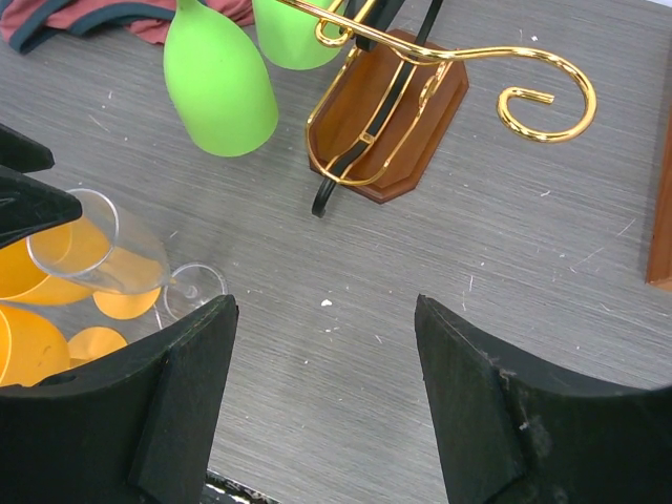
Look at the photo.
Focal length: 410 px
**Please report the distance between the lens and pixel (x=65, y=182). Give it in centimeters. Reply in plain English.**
The z-distance from the camera to pixel (x=65, y=182) is 47.2 centimeters.

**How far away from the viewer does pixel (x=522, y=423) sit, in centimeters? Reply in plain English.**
Pixel (x=522, y=423) sits 6.7 centimeters from the camera.

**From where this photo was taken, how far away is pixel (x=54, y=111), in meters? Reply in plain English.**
Along the camera's viewing axis, pixel (x=54, y=111) is 0.496 meters out.

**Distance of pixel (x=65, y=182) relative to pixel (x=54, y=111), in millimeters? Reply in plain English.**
Going straight from pixel (x=54, y=111) to pixel (x=65, y=182) covers 98 millimeters.

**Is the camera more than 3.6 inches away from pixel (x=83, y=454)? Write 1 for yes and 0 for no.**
0

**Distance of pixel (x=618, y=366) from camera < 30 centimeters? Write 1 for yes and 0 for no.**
0

